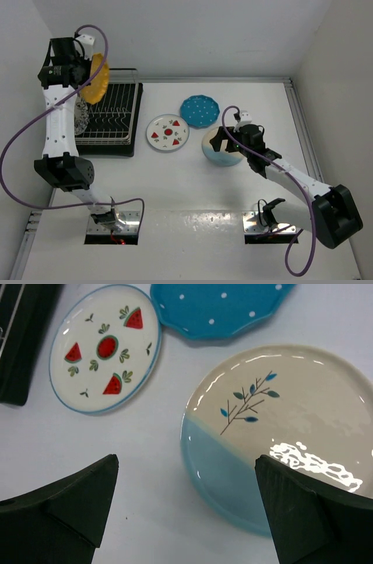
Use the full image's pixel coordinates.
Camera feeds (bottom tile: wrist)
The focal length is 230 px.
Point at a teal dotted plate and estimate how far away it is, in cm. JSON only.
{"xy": [221, 307], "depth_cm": 29.3}
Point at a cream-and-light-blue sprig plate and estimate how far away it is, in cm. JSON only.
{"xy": [274, 429], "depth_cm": 24.7}
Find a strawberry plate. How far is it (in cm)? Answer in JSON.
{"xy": [105, 348], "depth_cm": 35.2}
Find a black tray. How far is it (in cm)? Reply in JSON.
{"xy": [20, 336], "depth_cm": 37.7}
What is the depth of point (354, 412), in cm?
22.4
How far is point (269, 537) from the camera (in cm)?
23.0
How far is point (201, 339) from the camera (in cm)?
30.3
